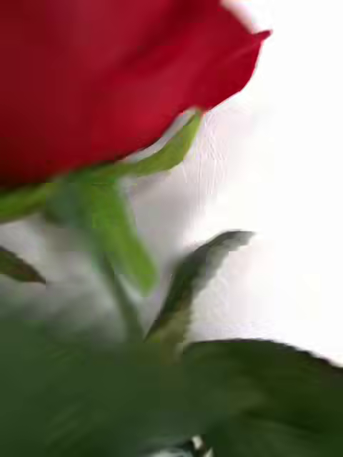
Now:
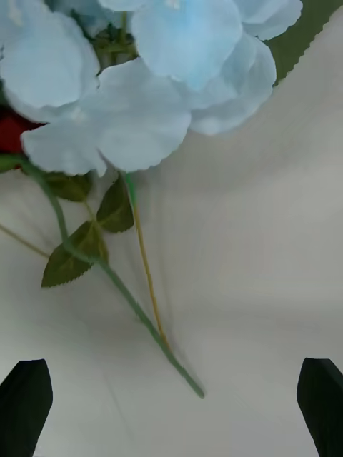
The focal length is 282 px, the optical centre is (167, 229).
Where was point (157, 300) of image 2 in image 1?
out of view
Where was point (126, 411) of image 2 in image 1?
out of view
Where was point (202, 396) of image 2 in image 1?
out of view
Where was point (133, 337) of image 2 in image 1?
out of view
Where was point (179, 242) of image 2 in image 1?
out of view
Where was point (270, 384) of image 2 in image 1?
out of view
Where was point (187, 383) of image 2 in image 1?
out of view
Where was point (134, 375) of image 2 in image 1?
out of view
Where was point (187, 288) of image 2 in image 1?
out of view
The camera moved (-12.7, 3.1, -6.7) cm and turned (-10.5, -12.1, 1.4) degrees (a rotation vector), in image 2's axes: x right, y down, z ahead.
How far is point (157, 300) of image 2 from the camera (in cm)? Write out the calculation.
Match in image 1: out of view, so can't triangulate
Estimated depth ≈ 23.1 cm
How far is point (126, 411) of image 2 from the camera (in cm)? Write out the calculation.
Match in image 1: out of view, so can't triangulate
Estimated depth ≈ 29.4 cm
